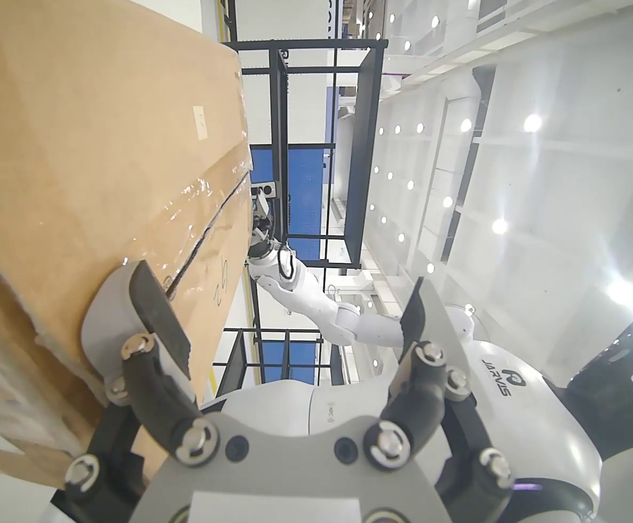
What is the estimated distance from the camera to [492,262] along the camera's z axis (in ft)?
14.864

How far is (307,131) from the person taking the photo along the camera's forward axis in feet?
9.214

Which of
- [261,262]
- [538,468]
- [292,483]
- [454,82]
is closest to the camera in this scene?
[292,483]

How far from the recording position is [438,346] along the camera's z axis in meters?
0.083

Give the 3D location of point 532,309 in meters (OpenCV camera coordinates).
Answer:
(3.313, 0.724, 4.022)

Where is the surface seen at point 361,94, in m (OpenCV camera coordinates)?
(0.166, -0.619, 0.965)

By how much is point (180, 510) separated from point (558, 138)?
16.254 ft

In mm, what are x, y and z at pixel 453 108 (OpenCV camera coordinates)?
(2462, -2743, 4739)

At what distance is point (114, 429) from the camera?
64 millimetres

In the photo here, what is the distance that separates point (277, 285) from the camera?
20.95 inches

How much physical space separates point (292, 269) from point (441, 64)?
5.394 metres

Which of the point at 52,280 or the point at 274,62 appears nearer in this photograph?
the point at 52,280

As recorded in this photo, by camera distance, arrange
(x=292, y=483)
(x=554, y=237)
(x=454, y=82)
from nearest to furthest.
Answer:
(x=292, y=483) < (x=554, y=237) < (x=454, y=82)

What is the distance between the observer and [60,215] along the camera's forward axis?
6.7cm

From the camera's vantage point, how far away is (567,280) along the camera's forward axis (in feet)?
11.828

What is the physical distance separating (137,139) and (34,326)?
8.9 cm

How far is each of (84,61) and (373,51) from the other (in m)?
0.968

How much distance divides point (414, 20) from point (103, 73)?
661.4cm

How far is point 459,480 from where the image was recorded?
0.064m

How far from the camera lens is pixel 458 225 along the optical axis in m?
5.141

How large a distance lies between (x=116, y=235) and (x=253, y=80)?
3205mm

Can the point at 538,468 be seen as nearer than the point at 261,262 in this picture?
Yes

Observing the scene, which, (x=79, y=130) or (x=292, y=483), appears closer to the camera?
(x=292, y=483)
